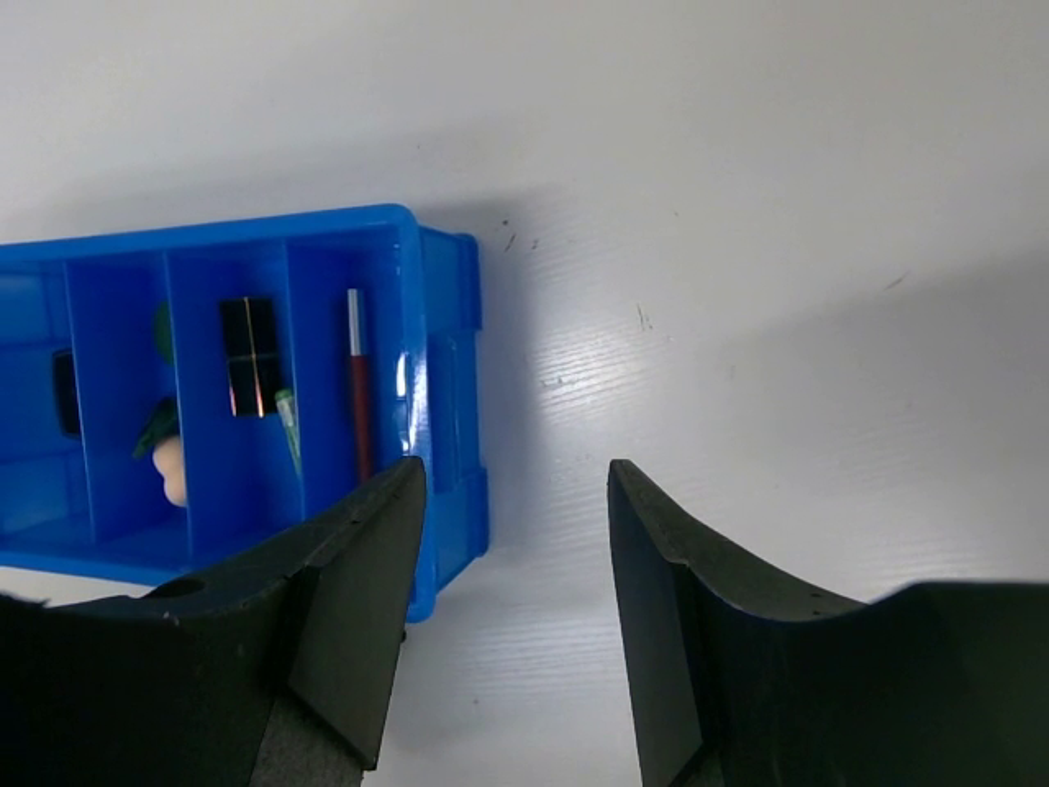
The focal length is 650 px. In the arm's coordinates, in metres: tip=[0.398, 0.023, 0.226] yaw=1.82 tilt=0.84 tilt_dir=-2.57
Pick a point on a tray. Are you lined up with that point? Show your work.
Tray: pixel (445, 377)
Going straight down, the gripper lands at: (660, 395)
Offset right in the image ≈ -0.098 m
Offset up in the image ≈ 0.011 m
Image right, in the arm's axes = (cos(yaw), sin(yaw)) = (cos(1.82), sin(1.82)) = (-0.247, 0.969)
Image up, in the arm's axes = (-sin(yaw), cos(yaw)) = (-0.969, -0.247)
Move = offset right * image right + offset up * image up = -0.098 * (-0.247, 0.969) + 0.011 * (-0.969, -0.247) = (0.014, -0.098) m
New position = tip + move = (0.398, 0.023) + (0.014, -0.098) = (0.412, -0.075) m
Length of the move = sqrt(0.014^2 + (-0.098)^2) = 0.099 m
Lined up (within 0.02 m)? 0.099 >= 0.02, so no
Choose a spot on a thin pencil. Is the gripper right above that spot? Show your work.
Thin pencil: pixel (358, 386)
Going straight down, the gripper lands at: (660, 395)
Offset right in the image ≈ -0.177 m
Offset up in the image ≈ 0.001 m
Image right, in the arm's axes = (cos(yaw), sin(yaw)) = (cos(1.82), sin(1.82)) = (-0.247, 0.969)
Image up, in the arm's axes = (-sin(yaw), cos(yaw)) = (-0.969, -0.247)
Move = offset right * image right + offset up * image up = -0.177 * (-0.247, 0.969) + 0.001 * (-0.969, -0.247) = (0.043, -0.172) m
New position = tip + move = (0.398, 0.023) + (0.043, -0.172) = (0.441, -0.149) m
Length of the move = sqrt(0.043^2 + (-0.172)^2) = 0.177 m
Lined up (within 0.02 m)? 0.177 >= 0.02, so no
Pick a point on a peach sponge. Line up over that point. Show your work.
Peach sponge: pixel (169, 473)
Going straight down, the gripper lands at: (660, 395)
Offset right in the image ≈ -0.304 m
Offset up in the image ≈ -0.057 m
Image right, in the arm's axes = (cos(yaw), sin(yaw)) = (cos(1.82), sin(1.82)) = (-0.247, 0.969)
Image up, in the arm's axes = (-sin(yaw), cos(yaw)) = (-0.969, -0.247)
Move = offset right * image right + offset up * image up = -0.304 * (-0.247, 0.969) + (-0.057) * (-0.969, -0.247) = (0.130, -0.280) m
New position = tip + move = (0.398, 0.023) + (0.130, -0.280) = (0.528, -0.257) m
Length of the move = sqrt(0.130^2 + (-0.280)^2) = 0.309 m
Lined up before the move (within 0.02 m)? 0.309 >= 0.02, so no
